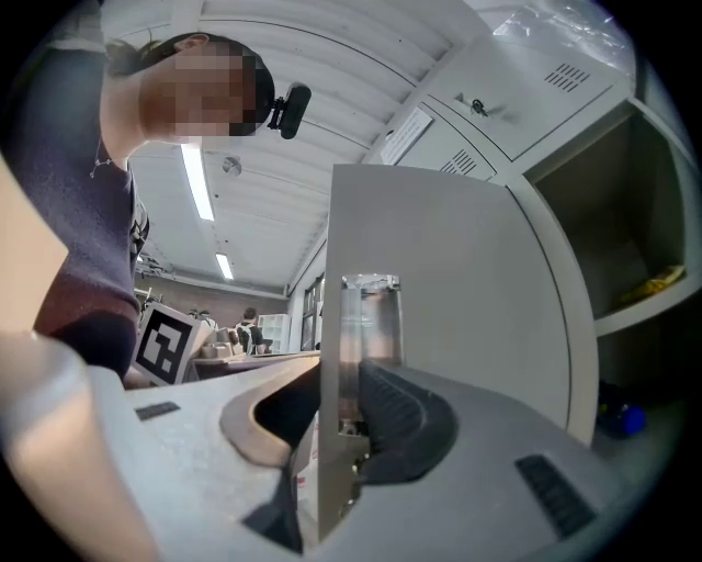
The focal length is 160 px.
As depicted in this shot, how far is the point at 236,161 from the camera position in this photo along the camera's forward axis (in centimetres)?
108.5

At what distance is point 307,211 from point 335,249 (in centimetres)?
231.1

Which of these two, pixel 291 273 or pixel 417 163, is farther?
pixel 291 273

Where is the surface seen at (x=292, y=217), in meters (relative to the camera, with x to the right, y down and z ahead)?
(-0.763, -0.898, 2.293)

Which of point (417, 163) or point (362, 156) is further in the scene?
point (362, 156)

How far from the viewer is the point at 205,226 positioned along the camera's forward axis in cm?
225.6

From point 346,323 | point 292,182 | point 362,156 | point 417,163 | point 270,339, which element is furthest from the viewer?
point 270,339

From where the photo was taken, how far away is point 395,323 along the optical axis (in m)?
0.112

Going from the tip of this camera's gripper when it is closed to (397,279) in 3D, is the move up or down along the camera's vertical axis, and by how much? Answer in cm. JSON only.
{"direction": "up", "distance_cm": 5.3}

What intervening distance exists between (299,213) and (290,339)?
9.439ft

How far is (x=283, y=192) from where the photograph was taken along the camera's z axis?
186.3 centimetres

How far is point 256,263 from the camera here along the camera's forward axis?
3.517 m

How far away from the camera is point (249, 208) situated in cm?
203.9

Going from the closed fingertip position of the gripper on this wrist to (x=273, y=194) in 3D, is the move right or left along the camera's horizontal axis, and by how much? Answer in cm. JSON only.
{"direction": "left", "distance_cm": 88.8}

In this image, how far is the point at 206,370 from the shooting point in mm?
101

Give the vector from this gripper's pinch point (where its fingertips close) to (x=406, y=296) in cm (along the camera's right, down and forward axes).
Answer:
(5.2, -4.0, 0.8)

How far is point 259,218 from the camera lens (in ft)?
7.379

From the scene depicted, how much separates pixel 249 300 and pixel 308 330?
6.618ft

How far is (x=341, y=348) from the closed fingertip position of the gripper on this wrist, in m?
0.008

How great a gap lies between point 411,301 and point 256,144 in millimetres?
1995

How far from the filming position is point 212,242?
2655mm

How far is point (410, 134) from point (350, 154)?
1366 mm

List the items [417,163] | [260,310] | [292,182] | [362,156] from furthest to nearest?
1. [260,310]
2. [292,182]
3. [362,156]
4. [417,163]

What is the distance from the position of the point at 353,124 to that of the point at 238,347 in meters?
1.780

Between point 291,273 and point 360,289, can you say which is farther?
point 291,273

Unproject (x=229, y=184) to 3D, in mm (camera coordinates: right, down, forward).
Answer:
(-1412, -1161, 1642)

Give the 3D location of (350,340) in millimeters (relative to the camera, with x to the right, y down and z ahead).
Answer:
(4, 42, 109)
